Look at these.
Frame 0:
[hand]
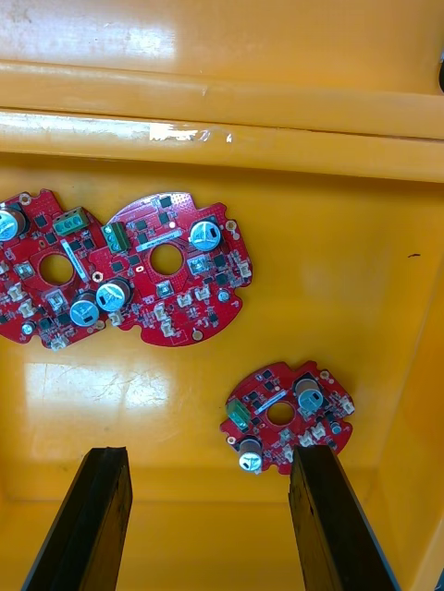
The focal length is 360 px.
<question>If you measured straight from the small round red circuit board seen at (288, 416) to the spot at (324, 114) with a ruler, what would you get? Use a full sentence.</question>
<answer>The actual distance between the small round red circuit board seen at (288, 416) and the spot at (324, 114) is close to 20.2 cm.</answer>
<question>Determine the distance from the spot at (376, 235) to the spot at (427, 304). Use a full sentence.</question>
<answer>The spot at (427, 304) lies at a distance from the spot at (376, 235) of about 6.3 cm.</answer>
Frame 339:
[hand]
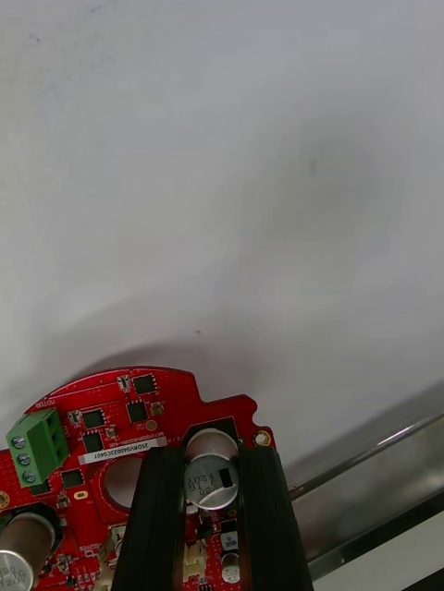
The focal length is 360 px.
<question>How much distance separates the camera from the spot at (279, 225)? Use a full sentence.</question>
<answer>The distance from the camera to the spot at (279, 225) is 12.2 cm.</answer>
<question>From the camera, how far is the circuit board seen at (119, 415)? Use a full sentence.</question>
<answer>Seen from the camera, the circuit board seen at (119, 415) lies at a depth of 11.6 cm.</answer>
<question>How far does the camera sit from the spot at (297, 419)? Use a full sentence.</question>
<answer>The picture puts the spot at (297, 419) at a depth of 14.6 cm.</answer>
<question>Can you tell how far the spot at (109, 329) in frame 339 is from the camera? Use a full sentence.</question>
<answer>From the look of it, the spot at (109, 329) in frame 339 is 12.2 cm from the camera.</answer>
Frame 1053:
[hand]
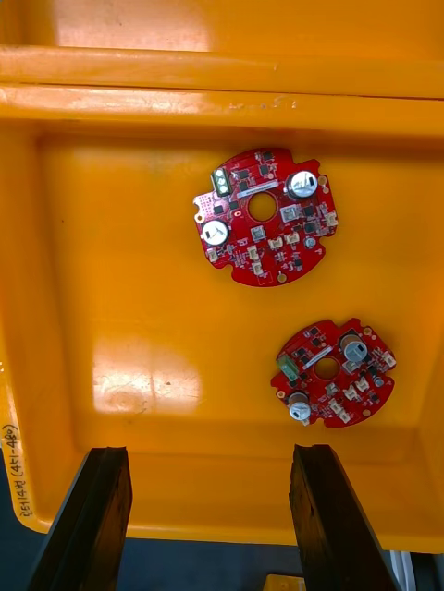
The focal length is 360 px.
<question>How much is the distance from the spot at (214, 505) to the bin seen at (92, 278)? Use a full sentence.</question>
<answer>A string stretched from the spot at (214, 505) to the bin seen at (92, 278) would measure 20.1 cm.</answer>
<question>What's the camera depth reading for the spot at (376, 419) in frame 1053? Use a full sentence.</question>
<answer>The depth at the spot at (376, 419) in frame 1053 is 30.8 cm.</answer>
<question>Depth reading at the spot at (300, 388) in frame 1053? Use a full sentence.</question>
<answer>The camera sees the spot at (300, 388) in frame 1053 at a depth of 28.9 cm.</answer>
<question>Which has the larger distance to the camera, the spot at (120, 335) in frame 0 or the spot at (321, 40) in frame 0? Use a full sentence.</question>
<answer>Out of the spot at (120, 335) in frame 0 and the spot at (321, 40) in frame 0, the one further from the camera is the spot at (120, 335) in frame 0.</answer>
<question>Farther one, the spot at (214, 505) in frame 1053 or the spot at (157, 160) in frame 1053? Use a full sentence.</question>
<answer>Between the spot at (214, 505) in frame 1053 and the spot at (157, 160) in frame 1053, the greater distance from the camera belongs to the spot at (214, 505) in frame 1053.</answer>
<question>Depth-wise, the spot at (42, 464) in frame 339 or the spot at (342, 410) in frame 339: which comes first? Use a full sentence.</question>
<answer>In the comparison between the spot at (42, 464) in frame 339 and the spot at (342, 410) in frame 339, the closer to the camera is the spot at (42, 464) in frame 339.</answer>
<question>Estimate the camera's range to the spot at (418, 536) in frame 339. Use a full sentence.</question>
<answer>The camera's distance to the spot at (418, 536) in frame 339 comes out to 18.3 cm.</answer>
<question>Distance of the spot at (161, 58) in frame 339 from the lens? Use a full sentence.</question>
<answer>From the look of it, the spot at (161, 58) in frame 339 is 10.3 cm from the camera.</answer>
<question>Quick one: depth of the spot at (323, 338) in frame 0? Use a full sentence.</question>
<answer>The spot at (323, 338) in frame 0 sits 24.5 cm from the camera.</answer>
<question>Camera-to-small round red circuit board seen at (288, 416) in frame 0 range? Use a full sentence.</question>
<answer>The z-distance from the camera to the small round red circuit board seen at (288, 416) in frame 0 is 26.1 cm.</answer>
